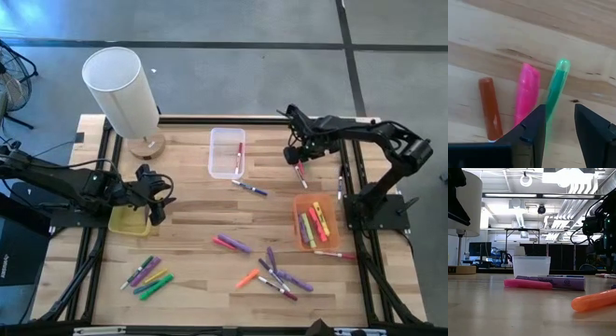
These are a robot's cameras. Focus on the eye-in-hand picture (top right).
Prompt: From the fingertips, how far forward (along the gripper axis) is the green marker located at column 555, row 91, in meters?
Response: Around 0.010 meters forward.

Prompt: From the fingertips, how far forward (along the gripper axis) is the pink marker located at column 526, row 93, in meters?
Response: Around 0.006 meters forward.

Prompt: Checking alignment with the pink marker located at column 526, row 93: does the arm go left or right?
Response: Left!

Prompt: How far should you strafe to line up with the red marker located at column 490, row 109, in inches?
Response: That's 2.1 inches to the left.

